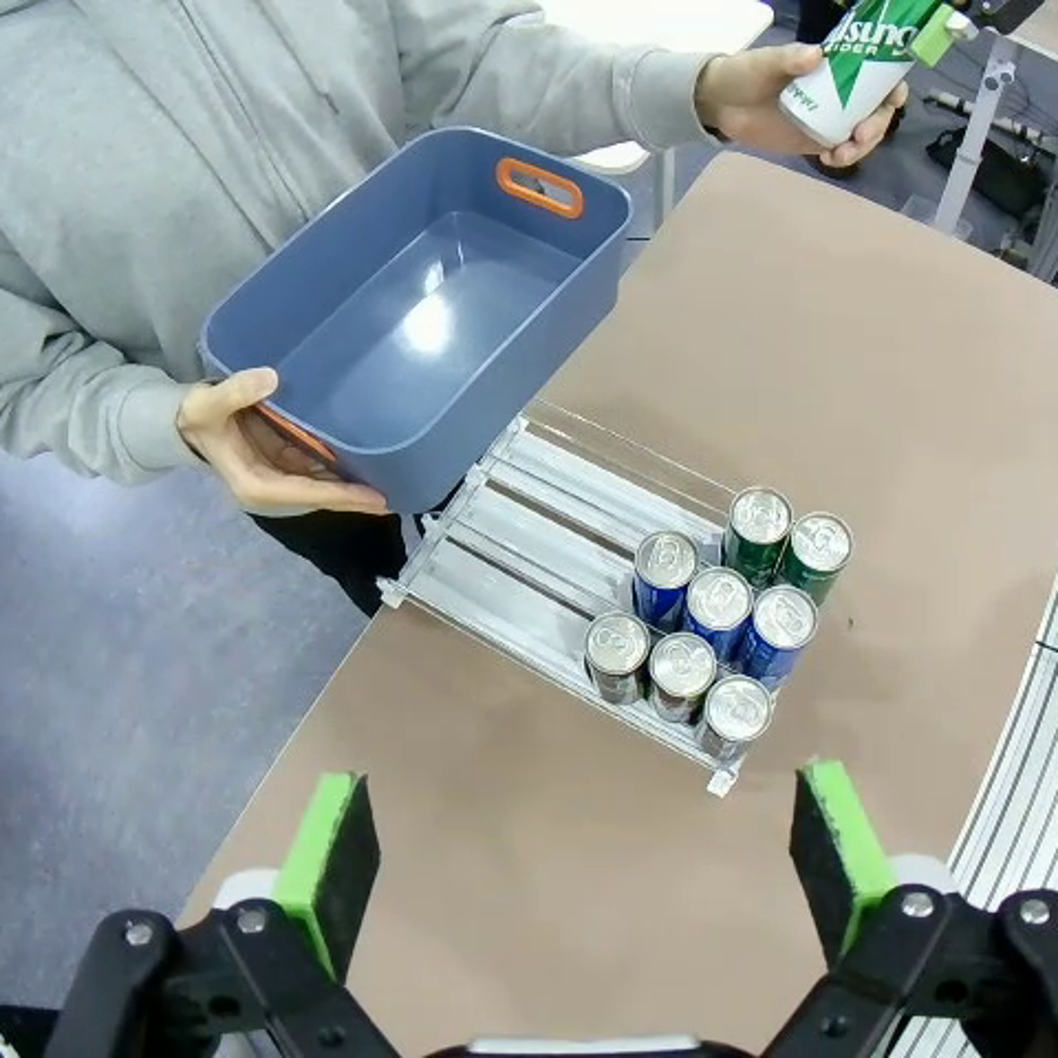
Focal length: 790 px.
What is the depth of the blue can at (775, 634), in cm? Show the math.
Physical size ≈ 4.5 cm
Opposite edges: (753, 623), (804, 649)
Size in the image = √((804 - 753)² + (649 - 623)²) = 57 px
Distance from the camera = focal length × physical size / size in the image = 790 × 4.5 / 57 = 62.4 cm
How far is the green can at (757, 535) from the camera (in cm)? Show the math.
Physical size ≈ 4.9 cm
Opposite edges: (727, 527), (785, 544)
Size in the image = √((785 - 727)² + (544 - 527)²) = 60 px
Distance from the camera = focal length × physical size / size in the image = 790 × 4.9 / 60 = 64.5 cm
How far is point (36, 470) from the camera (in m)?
1.952
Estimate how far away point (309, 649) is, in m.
1.699
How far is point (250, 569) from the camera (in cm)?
178.3
